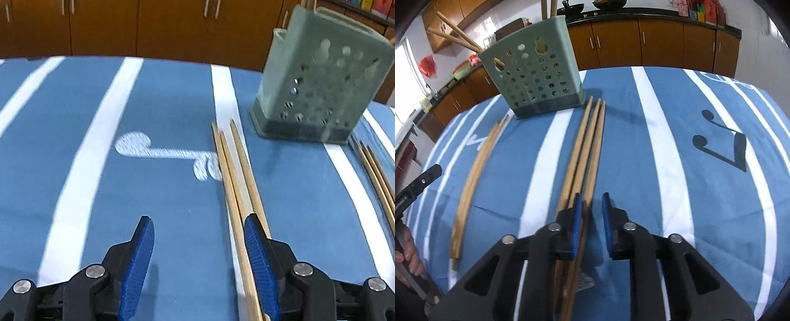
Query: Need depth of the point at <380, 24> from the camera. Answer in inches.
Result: Close to 46.5 in.
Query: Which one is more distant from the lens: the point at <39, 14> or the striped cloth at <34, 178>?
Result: That would be the point at <39, 14>.
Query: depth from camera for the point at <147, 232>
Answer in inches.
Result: Close to 4.3 in.
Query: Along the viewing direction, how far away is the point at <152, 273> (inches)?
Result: I'd estimate 6.0 in.
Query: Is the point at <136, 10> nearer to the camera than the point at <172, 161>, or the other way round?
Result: The point at <172, 161>.
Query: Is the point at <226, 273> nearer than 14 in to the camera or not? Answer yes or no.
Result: Yes
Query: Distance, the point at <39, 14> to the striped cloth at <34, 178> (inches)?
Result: It comes to 53.7 in.
